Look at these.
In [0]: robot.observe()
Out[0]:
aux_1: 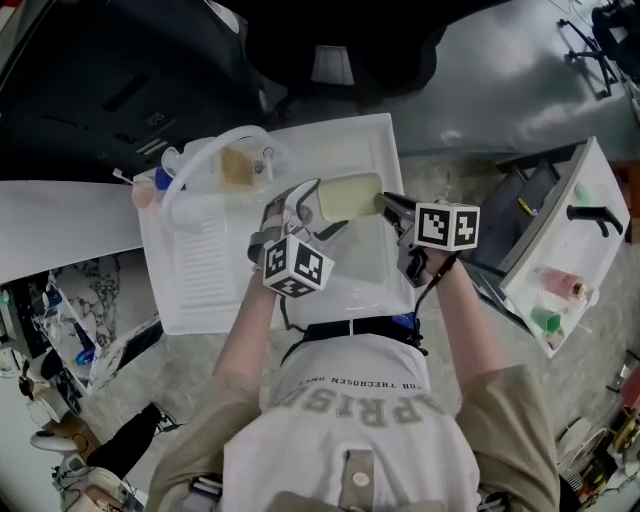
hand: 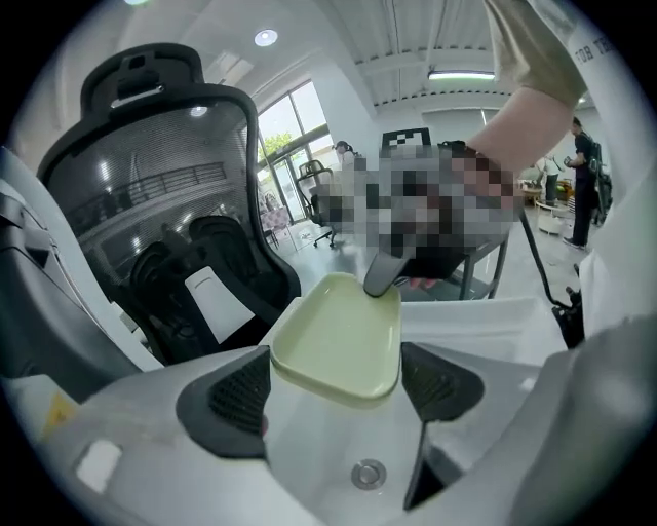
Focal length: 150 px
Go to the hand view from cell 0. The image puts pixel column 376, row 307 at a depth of 14.2 centimetres.
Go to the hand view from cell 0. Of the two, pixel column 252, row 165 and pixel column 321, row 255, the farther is pixel column 321, row 255.
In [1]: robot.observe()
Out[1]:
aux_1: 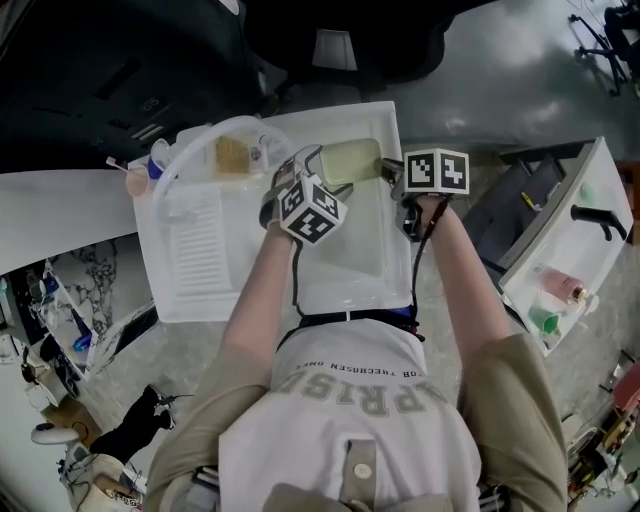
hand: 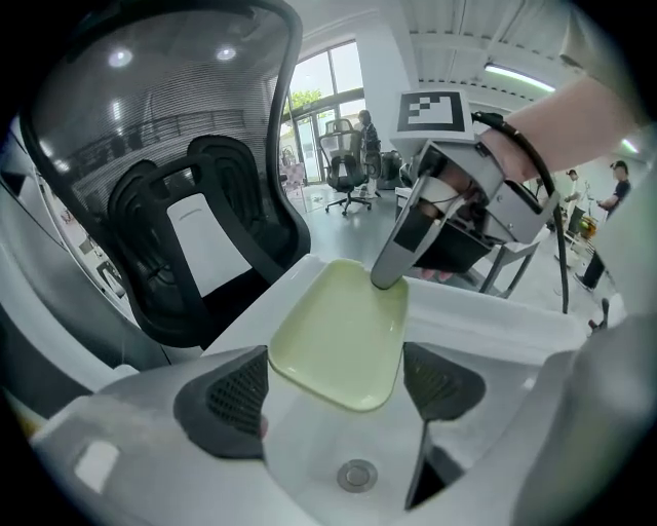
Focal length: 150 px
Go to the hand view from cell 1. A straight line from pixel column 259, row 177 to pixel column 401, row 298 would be 35.1 centimetres long.
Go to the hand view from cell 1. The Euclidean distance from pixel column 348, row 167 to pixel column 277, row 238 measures 171.0 centimetres.
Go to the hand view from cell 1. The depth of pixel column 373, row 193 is 242.1 centimetres.
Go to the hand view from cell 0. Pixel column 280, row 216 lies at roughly 223.9 centimetres from the camera.
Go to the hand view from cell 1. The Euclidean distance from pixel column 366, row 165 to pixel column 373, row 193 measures 69.3 centimetres.
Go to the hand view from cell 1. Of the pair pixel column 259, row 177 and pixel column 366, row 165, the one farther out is pixel column 366, row 165.
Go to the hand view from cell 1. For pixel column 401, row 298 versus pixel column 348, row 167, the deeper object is pixel column 348, row 167.
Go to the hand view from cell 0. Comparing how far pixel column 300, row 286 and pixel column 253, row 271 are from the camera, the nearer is pixel column 253, row 271.
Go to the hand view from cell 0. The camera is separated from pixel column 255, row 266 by 41.4 centimetres.
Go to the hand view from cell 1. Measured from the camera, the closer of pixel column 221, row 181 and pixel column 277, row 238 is pixel column 221, row 181.
